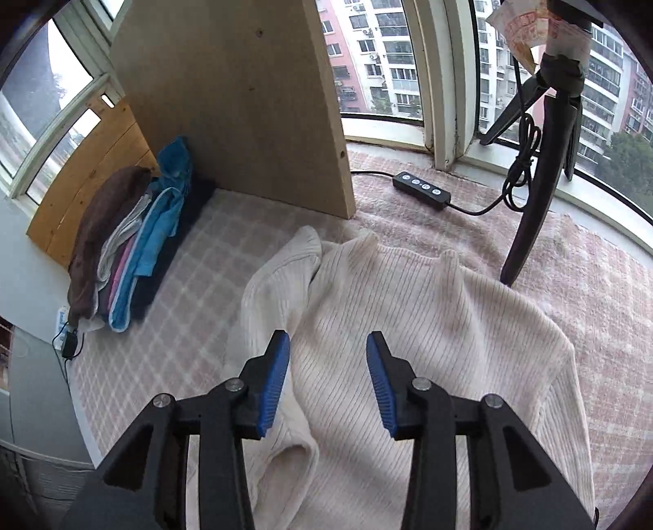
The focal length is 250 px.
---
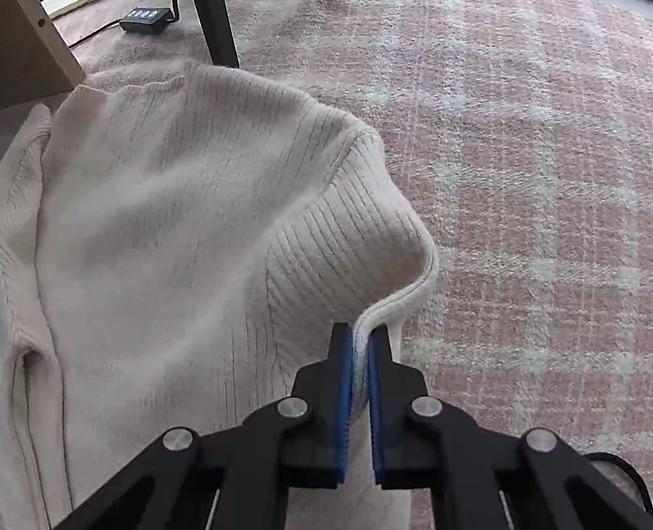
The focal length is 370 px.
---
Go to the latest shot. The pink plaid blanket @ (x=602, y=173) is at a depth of 0.146 m.
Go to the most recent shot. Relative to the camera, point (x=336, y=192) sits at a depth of 0.146 m.
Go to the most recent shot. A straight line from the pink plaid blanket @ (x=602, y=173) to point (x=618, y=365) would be 0.096 m long.
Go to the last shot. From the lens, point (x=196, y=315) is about 0.174 m away.
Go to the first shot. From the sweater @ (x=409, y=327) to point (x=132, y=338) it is 0.416 m.
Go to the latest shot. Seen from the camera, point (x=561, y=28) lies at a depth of 0.164 m.
